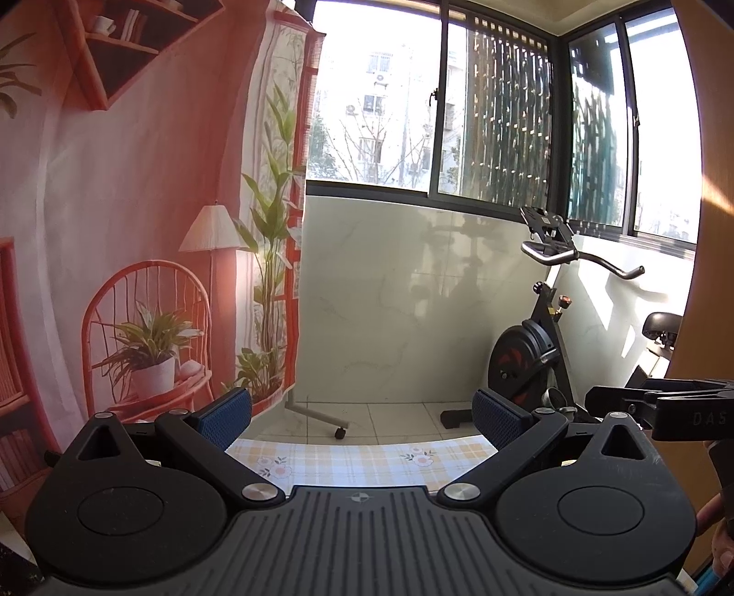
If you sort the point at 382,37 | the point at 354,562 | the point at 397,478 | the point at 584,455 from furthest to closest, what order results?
the point at 382,37 > the point at 397,478 > the point at 584,455 > the point at 354,562

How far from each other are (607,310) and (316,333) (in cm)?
128.8

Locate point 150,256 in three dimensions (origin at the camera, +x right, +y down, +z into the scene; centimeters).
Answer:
(-47.4, -12.1, 66.5)

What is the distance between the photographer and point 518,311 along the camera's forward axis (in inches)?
66.48

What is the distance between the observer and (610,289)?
1.152m

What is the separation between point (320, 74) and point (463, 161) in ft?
2.758

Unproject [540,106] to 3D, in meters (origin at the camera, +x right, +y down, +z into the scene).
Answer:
(1.053, -1.194, 1.550)

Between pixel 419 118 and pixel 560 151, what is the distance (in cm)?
85.1

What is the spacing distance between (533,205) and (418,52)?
1042mm

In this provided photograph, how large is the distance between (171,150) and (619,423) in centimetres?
86.3

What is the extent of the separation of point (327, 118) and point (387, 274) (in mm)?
784

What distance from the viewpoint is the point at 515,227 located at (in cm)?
157.0

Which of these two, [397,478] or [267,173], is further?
[267,173]

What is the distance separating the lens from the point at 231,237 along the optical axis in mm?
915

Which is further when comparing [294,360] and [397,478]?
[294,360]

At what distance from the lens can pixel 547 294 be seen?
123.0 cm

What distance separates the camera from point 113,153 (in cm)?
50.1

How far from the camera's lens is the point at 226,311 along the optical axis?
3.140ft

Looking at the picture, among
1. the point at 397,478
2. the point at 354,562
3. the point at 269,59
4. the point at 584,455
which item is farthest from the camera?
the point at 269,59

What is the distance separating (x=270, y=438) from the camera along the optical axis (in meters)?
1.310

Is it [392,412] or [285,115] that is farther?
[392,412]

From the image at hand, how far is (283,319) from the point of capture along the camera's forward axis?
49.42 inches

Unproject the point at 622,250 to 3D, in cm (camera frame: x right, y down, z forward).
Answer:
(104.2, -23.9, 106.0)
